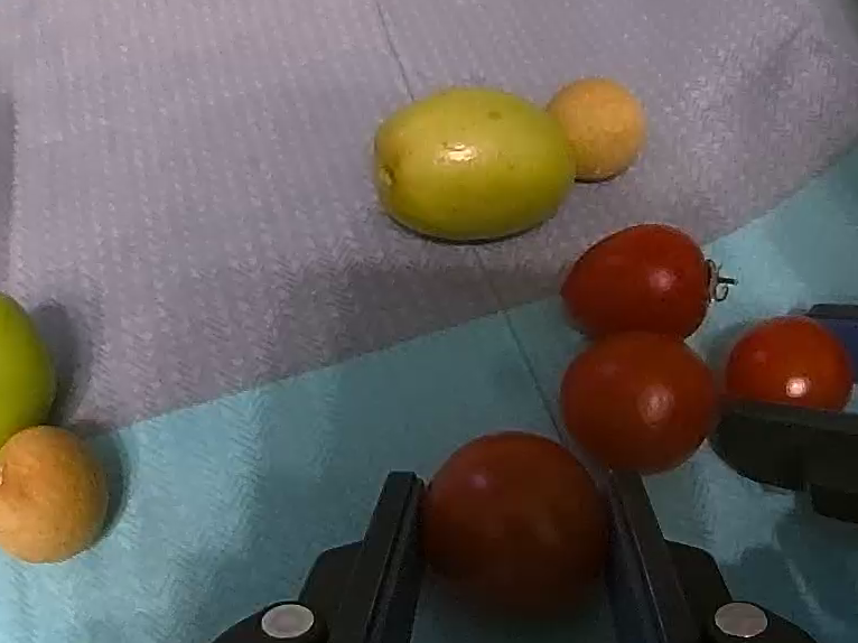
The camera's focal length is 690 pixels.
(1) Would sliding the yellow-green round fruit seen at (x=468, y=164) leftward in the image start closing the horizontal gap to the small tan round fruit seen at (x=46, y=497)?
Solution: yes
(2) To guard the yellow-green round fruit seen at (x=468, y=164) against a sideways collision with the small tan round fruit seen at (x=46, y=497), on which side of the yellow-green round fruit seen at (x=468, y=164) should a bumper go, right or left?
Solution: left
